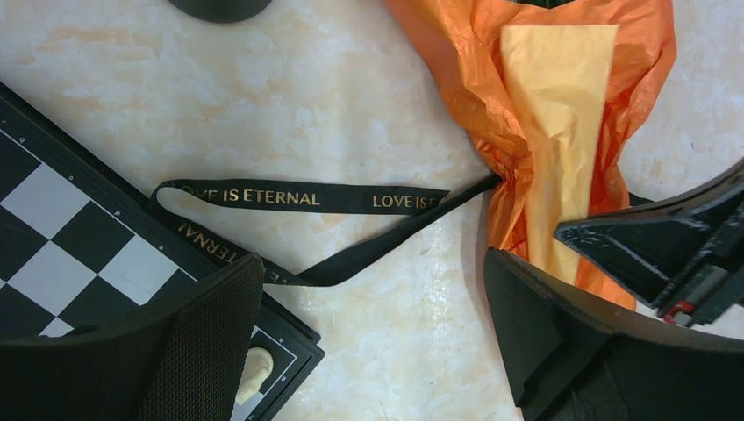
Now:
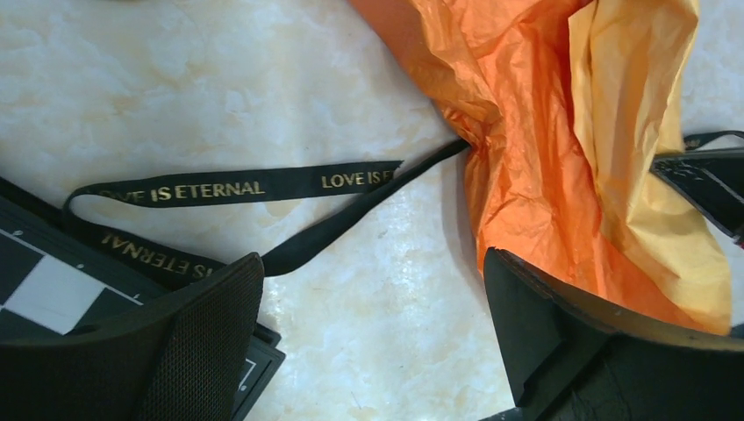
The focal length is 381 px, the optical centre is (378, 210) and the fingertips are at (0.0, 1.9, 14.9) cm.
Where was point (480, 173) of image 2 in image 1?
[505, 204]
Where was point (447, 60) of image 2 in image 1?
[479, 95]
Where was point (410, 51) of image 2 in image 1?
[447, 83]
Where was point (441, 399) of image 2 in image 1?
out of view
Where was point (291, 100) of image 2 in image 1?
[353, 119]
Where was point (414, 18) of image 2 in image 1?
[452, 55]
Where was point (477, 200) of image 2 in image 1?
[498, 230]
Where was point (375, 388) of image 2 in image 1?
[403, 400]
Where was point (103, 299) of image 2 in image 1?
[175, 278]
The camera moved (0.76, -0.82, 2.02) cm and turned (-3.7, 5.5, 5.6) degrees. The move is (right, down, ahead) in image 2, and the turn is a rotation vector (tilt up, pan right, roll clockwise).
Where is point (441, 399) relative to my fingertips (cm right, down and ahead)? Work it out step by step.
Same point in image 1: out of view, so can't triangulate
Estimated depth: about 35.7 cm
Right of the camera: about 6.0 cm
Down from the camera: about 17.9 cm
From the fingertips = (right, down, depth) - fingertips = (6.0, 17.9, 35.7) - (0.0, 1.9, 14.9) = (6.0, 16.0, 20.8) cm
Is that point where the fingertips would close? no
